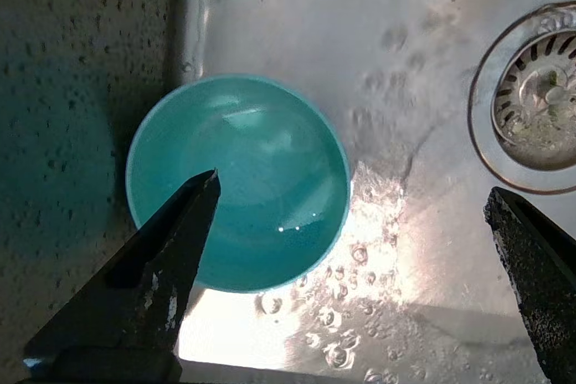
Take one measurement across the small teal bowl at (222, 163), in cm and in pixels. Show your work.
Actual span: about 11.3 cm
Opposite edges: (157, 104), (324, 256)
Span in pixels = sqrt((324 - 157)^2 + (256 - 104)^2) = 226 px
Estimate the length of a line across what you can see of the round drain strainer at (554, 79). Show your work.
Actual span: about 8.6 cm
Opposite edges: (545, 169), (559, 31)
Span in pixels = sqrt((559 - 545)^2 + (169 - 31)^2) = 139 px
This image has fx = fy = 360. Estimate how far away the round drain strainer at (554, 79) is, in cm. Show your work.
Distance = focal length * actual span / span in pixels = 360 * 8.6 / 139 = 22.3 cm
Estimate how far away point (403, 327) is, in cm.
25.5
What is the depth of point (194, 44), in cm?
21.6
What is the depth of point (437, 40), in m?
0.221
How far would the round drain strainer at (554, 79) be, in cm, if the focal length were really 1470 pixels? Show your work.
Distance = focal length * actual span / span in pixels = 1470 * 8.6 / 139 = 90.9 cm
